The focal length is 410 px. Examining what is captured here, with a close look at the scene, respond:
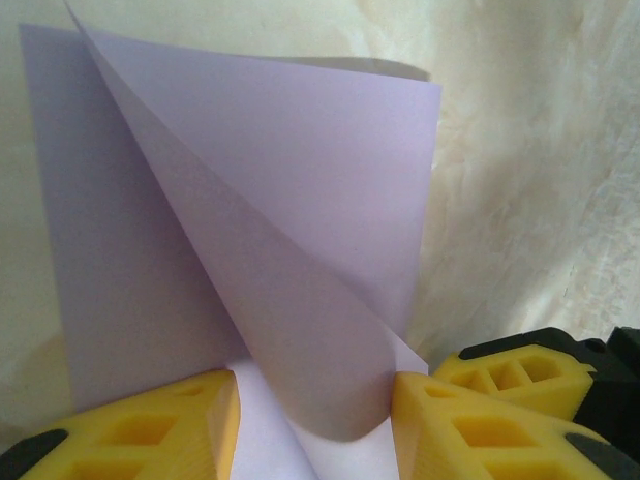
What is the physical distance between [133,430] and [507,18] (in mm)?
159

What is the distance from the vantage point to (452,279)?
153 millimetres

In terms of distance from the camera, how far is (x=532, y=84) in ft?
0.527

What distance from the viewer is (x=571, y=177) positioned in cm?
21.4

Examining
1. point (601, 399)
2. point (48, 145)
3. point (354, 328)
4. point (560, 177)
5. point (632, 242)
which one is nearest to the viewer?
point (48, 145)

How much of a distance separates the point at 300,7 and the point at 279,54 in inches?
0.43

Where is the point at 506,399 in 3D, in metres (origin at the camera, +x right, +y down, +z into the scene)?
(0.058, 0.049, 0.126)

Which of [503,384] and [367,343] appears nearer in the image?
[367,343]

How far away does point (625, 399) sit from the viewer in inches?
5.15

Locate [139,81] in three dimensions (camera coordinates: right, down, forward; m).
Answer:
(-0.030, -0.026, 0.066)

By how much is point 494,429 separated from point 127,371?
0.224ft

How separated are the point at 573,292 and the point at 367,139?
0.758 feet

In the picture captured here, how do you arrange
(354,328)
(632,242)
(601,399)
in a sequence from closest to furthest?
(354,328), (601,399), (632,242)

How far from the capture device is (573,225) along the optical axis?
235mm

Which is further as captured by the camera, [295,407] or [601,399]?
[601,399]

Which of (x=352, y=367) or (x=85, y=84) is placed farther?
(x=352, y=367)

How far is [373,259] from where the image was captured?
11.8 cm

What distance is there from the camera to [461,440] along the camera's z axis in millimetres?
63

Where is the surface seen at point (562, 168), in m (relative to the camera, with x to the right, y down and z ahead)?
(0.120, -0.035, 0.202)

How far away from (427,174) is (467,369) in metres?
0.068

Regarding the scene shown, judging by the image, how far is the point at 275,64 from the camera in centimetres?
8.2

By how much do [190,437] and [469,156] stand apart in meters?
0.122

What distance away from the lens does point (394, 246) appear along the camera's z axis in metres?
0.123
